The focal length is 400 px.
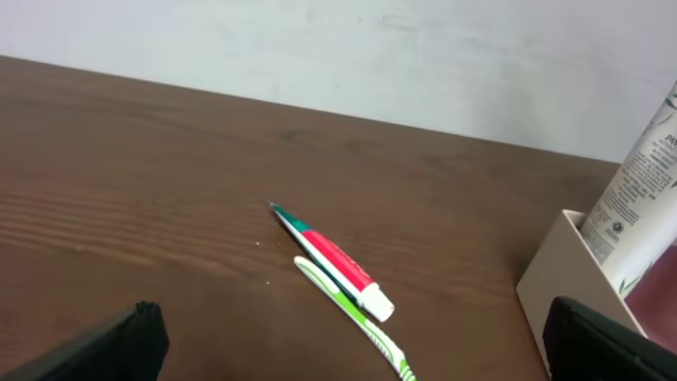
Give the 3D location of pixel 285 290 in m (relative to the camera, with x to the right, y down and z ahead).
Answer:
(-0.041, 0.078, 0.317)

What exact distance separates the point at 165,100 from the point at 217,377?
42.1 cm

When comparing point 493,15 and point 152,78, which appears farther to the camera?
point 152,78

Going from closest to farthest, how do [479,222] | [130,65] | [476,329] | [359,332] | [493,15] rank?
1. [359,332]
2. [476,329]
3. [479,222]
4. [493,15]
5. [130,65]

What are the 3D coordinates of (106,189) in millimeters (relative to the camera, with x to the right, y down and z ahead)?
(-218, -1, 379)

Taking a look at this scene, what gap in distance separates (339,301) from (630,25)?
56.7 cm

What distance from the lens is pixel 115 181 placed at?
1.279 feet

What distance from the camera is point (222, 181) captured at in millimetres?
422

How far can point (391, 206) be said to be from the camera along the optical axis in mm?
440

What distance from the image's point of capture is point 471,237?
16.48 inches

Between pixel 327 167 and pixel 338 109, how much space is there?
0.168 meters

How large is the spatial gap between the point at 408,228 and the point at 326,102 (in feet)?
0.927

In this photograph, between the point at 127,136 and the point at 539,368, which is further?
the point at 127,136

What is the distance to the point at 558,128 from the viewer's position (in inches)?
24.87

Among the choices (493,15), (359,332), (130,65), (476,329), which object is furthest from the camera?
(130,65)

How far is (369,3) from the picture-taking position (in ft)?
1.748

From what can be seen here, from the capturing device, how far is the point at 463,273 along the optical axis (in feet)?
1.215

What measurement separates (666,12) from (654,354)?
671 mm

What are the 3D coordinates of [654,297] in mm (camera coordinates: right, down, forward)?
(283, 96, 352)

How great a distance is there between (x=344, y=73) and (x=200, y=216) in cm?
32.3

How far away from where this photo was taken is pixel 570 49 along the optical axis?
56.1cm

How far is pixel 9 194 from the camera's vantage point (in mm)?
349

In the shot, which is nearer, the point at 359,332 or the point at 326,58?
the point at 359,332
